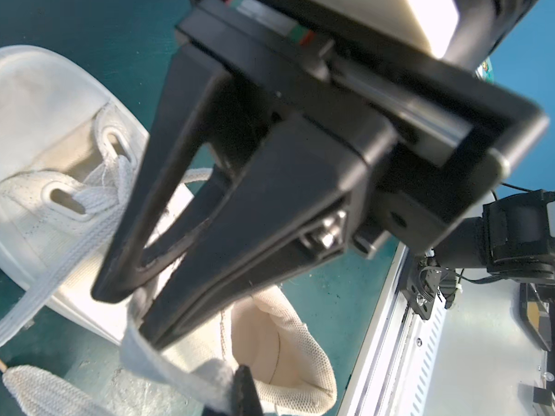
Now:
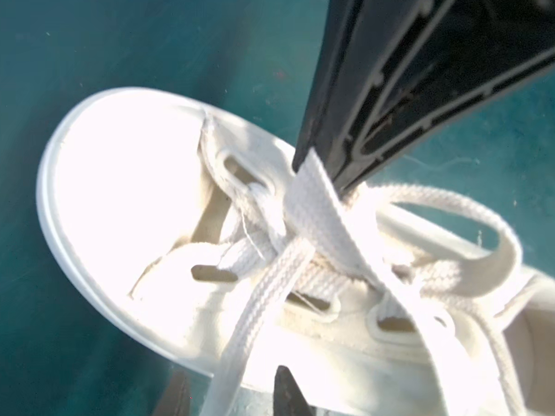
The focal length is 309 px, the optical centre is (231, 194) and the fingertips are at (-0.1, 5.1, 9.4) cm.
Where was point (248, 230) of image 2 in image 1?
[105, 183]
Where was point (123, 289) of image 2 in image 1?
out of view
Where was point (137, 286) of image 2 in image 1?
[4, 183]
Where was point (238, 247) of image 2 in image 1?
[93, 190]
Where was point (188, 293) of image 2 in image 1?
[40, 207]
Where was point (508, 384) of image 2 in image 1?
[224, 335]
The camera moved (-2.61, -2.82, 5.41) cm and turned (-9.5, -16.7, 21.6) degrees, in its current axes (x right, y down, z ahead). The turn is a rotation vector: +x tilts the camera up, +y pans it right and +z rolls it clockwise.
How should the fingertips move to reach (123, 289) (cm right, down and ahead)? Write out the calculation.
Same point in image 1: out of view, so can't triangulate
Depth ≈ 10.7 cm
Right of the camera ≈ -3.7 cm
Down from the camera ≈ 3.0 cm
Offset = (right, down, depth) − fingertips = (-3.7, 3.0, 10.7) − (-0.1, 5.1, 9.4) = (-3.6, -2.1, 1.3) cm
Between the fingers? no
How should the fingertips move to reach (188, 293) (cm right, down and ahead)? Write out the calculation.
Same point in image 1: (40, 207)
Lens distortion: small
Corrected for the turn = (40, 207) rotated by (9.5, 16.7, -21.6) degrees = (154, 203)
Shift in y = 203 − 293 = -90 px
Pixels from centre = 203 − 194 = 9 px
Depth = (focal length × move down − pixels from centre × move ahead) / shift = (309 × (-2.82) − 9 × 5.41) / (-90) = (-871.38 − 48.69) / (-90) = -920.07 / (-90) = 10.2 cm
Right of the camera ≈ -1.4 cm
Down from the camera ≈ 3.0 cm
Offset = (right, down, depth) − fingertips = (-1.4, 3.0, 10.2) − (-0.1, 5.1, 9.4) = (-1.3, -2.1, 0.8) cm
Between the fingers? no
